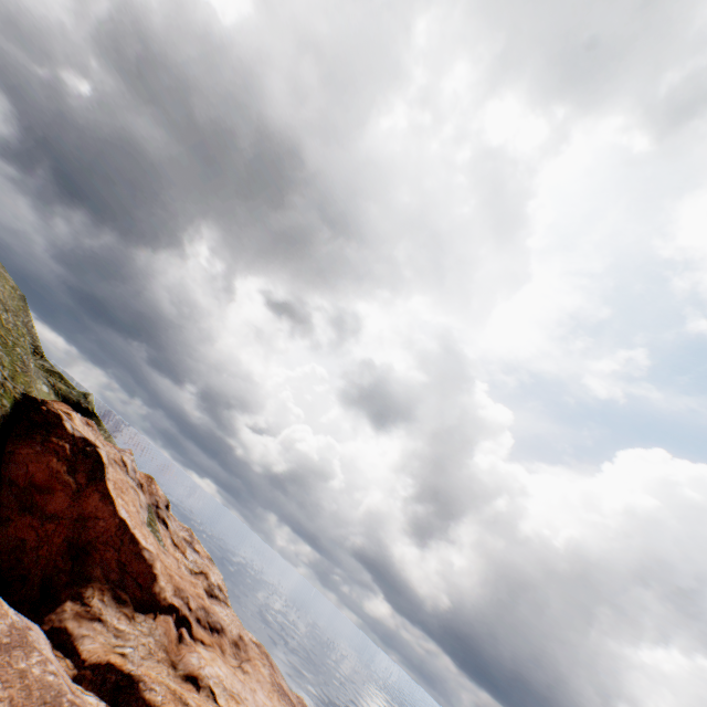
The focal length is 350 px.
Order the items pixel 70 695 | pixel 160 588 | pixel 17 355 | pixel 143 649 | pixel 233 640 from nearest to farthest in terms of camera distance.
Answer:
pixel 70 695, pixel 143 649, pixel 160 588, pixel 17 355, pixel 233 640

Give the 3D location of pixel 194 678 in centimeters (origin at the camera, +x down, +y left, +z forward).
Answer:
(2895, 1410, 3145)

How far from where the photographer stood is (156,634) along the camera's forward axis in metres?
31.9

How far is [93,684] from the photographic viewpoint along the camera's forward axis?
24562 millimetres

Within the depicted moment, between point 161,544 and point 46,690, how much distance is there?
3100cm

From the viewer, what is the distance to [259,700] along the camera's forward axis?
116ft

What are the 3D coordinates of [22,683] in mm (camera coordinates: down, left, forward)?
(15537, 15589, 16656)

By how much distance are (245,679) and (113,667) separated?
56.9 feet

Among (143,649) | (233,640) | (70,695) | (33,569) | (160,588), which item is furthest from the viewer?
(233,640)

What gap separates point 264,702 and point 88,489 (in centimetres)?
2793

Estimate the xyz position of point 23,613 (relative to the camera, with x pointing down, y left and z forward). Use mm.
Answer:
(18939, 24005, 25734)

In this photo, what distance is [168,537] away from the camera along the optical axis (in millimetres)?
48281

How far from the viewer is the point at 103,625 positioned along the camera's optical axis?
2833cm

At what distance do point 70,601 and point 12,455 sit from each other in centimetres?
1394

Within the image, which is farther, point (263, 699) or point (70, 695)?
point (263, 699)

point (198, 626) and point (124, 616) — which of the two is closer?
point (124, 616)

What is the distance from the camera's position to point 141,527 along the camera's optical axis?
37.9 metres

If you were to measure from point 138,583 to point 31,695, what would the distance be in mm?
18466

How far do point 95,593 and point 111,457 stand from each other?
16628 mm

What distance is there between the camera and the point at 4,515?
29.5 m

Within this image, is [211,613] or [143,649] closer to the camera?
[143,649]

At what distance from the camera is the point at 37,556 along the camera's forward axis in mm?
28234

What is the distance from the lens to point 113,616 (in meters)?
29.8
